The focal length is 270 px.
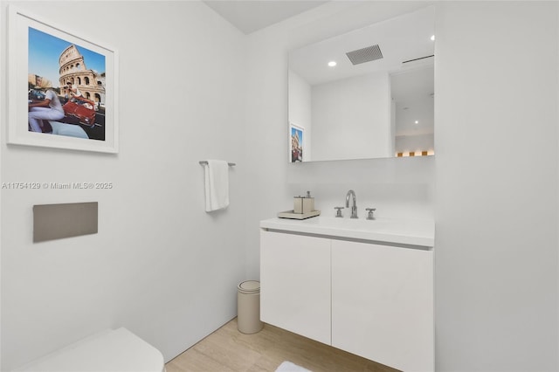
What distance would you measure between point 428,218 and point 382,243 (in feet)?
1.55

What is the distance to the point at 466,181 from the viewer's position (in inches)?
58.7

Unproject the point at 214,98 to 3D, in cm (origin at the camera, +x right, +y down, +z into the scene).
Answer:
(-49, -66, 203)

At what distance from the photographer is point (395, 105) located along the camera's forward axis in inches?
65.2

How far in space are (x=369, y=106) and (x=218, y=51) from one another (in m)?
1.21

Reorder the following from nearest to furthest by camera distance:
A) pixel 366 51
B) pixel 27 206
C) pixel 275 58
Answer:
pixel 27 206 < pixel 366 51 < pixel 275 58

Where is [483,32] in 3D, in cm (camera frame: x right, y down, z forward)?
(109, -82, 144)

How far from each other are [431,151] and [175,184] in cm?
157

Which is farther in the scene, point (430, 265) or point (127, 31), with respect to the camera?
point (127, 31)

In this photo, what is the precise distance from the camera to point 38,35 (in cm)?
114

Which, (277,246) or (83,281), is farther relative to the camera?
(277,246)

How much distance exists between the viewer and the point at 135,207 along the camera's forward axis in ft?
4.98

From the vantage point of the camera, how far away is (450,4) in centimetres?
152

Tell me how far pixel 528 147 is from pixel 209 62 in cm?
201

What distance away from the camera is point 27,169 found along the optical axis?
1119 millimetres

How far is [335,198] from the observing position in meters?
1.93

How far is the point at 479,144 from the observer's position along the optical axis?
1.46 metres

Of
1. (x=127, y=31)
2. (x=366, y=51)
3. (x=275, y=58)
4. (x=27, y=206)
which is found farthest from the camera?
(x=275, y=58)

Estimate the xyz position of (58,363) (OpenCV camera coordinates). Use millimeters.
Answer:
(-887, 715, 1084)

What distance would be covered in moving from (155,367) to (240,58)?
7.16ft

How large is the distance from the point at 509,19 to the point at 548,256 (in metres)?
1.21

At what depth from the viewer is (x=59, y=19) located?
121cm

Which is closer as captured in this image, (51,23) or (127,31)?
(51,23)
